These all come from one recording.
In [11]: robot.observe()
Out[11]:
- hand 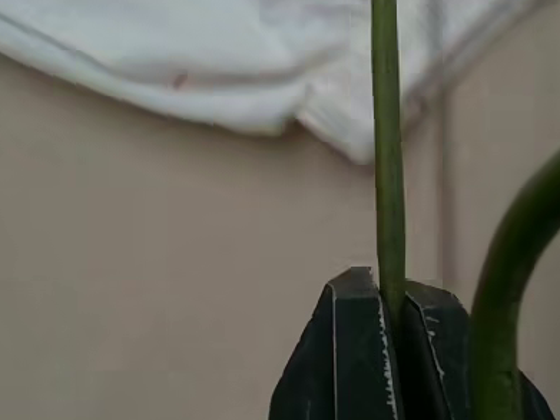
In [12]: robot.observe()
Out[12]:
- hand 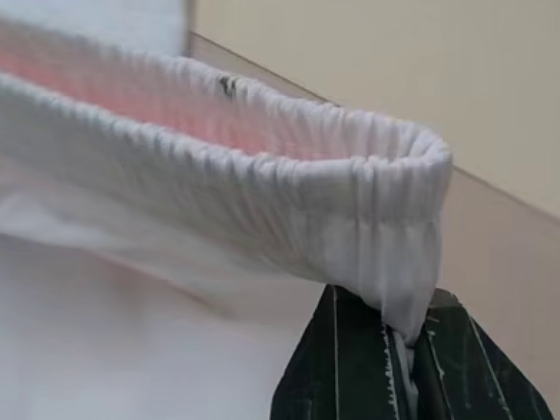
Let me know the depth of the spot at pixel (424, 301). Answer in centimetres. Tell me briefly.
Roughly 6.7cm.
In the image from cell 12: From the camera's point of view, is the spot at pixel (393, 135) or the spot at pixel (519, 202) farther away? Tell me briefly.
Looks like the spot at pixel (519, 202).
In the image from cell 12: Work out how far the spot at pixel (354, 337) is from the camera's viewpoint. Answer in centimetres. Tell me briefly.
The camera is 6.6cm from the spot at pixel (354, 337).
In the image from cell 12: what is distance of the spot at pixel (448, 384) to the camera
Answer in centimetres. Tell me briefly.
The depth is 6.1cm.
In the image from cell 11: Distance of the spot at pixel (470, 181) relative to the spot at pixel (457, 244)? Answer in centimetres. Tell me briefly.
Looks like 2.2cm.
